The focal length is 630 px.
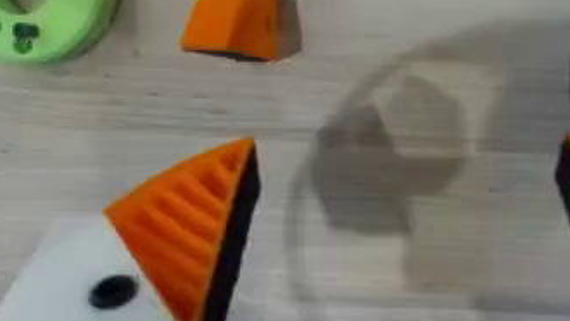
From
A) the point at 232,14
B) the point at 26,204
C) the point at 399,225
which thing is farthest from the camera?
the point at 26,204

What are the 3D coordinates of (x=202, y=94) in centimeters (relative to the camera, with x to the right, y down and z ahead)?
(-4.4, -3.7, 36.2)

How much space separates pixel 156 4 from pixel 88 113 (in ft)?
0.235

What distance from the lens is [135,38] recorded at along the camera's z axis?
1.202 ft

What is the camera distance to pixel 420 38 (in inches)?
13.08

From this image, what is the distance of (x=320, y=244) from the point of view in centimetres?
35.6

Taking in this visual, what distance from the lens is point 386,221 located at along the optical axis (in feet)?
1.139

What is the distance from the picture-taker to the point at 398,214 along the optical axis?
0.345m

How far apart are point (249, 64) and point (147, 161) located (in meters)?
0.079

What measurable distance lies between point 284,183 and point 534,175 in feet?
0.451

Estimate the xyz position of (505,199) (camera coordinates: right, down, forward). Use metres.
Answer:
(0.119, 0.022, 0.331)

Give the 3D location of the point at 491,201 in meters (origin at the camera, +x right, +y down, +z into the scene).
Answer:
(0.112, 0.023, 0.333)

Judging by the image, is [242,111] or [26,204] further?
[26,204]

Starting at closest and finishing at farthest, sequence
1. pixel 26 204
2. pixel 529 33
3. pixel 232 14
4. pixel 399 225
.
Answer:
pixel 232 14
pixel 529 33
pixel 399 225
pixel 26 204

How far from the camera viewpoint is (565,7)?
314 mm

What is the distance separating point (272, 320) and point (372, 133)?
4.69 inches

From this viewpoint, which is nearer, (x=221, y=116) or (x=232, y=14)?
(x=232, y=14)

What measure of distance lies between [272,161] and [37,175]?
0.133 meters

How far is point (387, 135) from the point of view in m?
0.342

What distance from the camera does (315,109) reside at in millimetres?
349

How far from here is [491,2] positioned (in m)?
0.322
